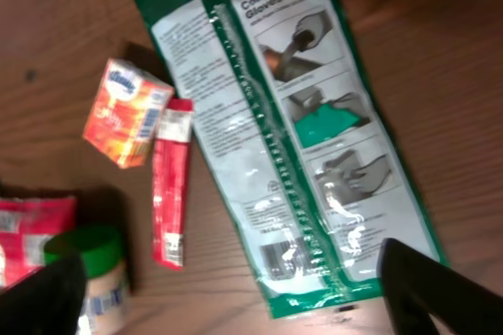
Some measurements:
Width across the barcode at pixel [285, 258], please. I need it in inches. Just the number. -> 1.4
Would you mind estimating how wide the red snack bag at pixel [169, 159] is (inches)? Just the number. -> 1.1
What is the direct line distance between the barcode at pixel [285, 258] and the green-lidded jar at pixel [93, 241] (inches)? Just the number. -> 6.5
